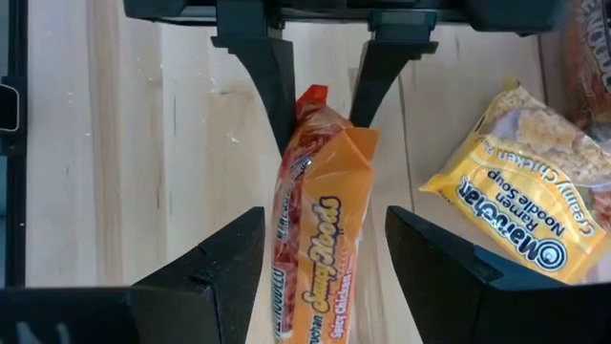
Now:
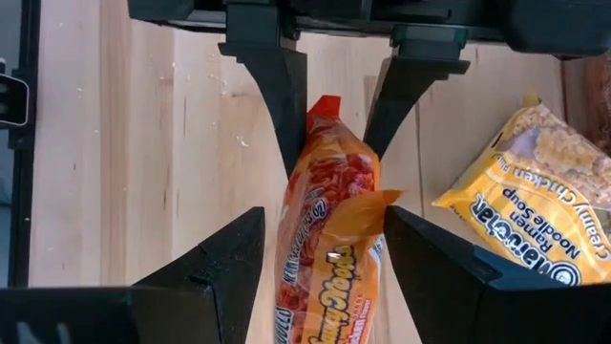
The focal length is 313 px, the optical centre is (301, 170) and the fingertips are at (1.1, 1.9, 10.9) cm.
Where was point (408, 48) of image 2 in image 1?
[383, 32]
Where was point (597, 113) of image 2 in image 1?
[575, 94]
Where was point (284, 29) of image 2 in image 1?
[270, 20]
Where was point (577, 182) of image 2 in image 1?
[558, 161]
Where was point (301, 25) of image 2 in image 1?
[285, 15]
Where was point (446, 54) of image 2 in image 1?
[418, 36]
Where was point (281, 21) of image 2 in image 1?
[267, 13]
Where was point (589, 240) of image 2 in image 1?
[573, 217]
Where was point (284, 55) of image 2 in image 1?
[271, 45]
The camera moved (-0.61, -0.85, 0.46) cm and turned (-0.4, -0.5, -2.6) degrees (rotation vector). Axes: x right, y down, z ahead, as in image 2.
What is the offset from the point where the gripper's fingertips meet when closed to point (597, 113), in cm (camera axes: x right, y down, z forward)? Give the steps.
Same point in image 1: (575, 94)
Lens distortion: small
Without the rotation = (575, 94) rotated by (0.4, 0.5, 2.6) degrees = (584, 104)
Parallax in x = 584 - 597 = -13 px
Pixels from centre = 584 - 301 = 283 px
Depth = (focal length * move right - pixels from centre * move ahead) / parallax = (313 * (-0.61) - 283 * 0.46) / (-13) = (-190.93 - 130.18) / (-13) = -321.11 / (-13) = 24.7 cm
Right of the camera ≈ 23.7 cm
Down from the camera ≈ -4.6 cm
From the fingertips = (right, down, depth) - fingertips = (23.7, -4.6, 24.7) - (1.1, 1.9, 10.9) = (22.6, -6.5, 13.8) cm
If I closed now, would that point be between the fingertips? no
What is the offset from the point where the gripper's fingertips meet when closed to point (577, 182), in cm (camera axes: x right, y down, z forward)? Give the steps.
Same point in image 1: (558, 161)
Lens distortion: small
Without the rotation = (558, 161) rotated by (0.4, 0.5, 2.6) degrees = (563, 171)
Parallax in x = 563 - 577 = -14 px
Pixels from centre = 563 - 301 = 262 px
Depth = (focal length * move right - pixels from centre * move ahead) / parallax = (313 * (-0.61) - 262 * 0.46) / (-14) = (-190.93 - 120.52) / (-14) = -311.45 / (-14) = 22.2 cm
Right of the camera ≈ 19.9 cm
Down from the camera ≈ 0.9 cm
From the fingertips = (right, down, depth) - fingertips = (19.9, 0.9, 22.2) - (1.1, 1.9, 10.9) = (18.8, -1.0, 11.3) cm
If I closed now, would that point be between the fingertips? no
